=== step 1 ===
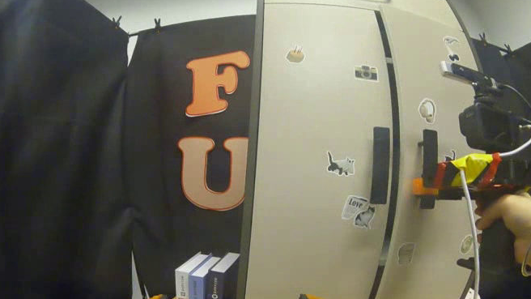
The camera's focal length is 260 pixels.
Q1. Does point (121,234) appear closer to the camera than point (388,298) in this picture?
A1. nope

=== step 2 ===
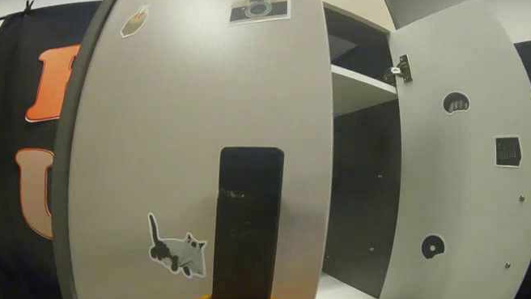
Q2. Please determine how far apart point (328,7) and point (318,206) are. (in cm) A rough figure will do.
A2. Around 16 cm.

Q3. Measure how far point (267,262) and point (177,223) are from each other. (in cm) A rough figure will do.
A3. It comes to 5 cm.

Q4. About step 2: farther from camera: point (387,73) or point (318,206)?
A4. Point (387,73).

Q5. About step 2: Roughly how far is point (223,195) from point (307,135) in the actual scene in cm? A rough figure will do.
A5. About 5 cm apart.

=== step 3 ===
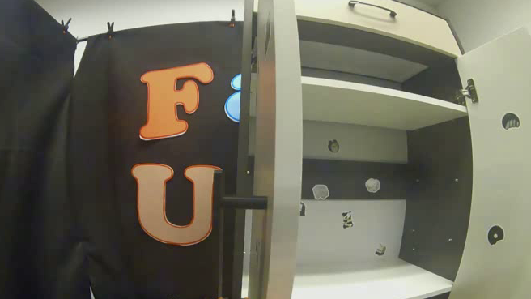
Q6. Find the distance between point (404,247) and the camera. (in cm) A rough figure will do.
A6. 27 cm, roughly.

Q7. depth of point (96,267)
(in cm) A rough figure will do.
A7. Point (96,267) sits about 32 cm away.

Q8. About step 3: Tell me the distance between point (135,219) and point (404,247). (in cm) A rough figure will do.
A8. I'd say 39 cm.

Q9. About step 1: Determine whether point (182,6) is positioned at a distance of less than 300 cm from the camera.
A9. yep

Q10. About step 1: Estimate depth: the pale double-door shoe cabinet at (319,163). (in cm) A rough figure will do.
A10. Somewhere near 46 cm.

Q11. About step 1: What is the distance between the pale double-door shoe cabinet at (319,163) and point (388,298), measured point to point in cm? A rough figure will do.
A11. Looks like 35 cm.

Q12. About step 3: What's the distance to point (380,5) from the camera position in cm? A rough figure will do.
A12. Its depth is about 19 cm.

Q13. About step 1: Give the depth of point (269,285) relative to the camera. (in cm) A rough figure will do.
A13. About 44 cm.

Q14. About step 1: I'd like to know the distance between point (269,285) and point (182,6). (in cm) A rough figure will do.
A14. roughly 146 cm

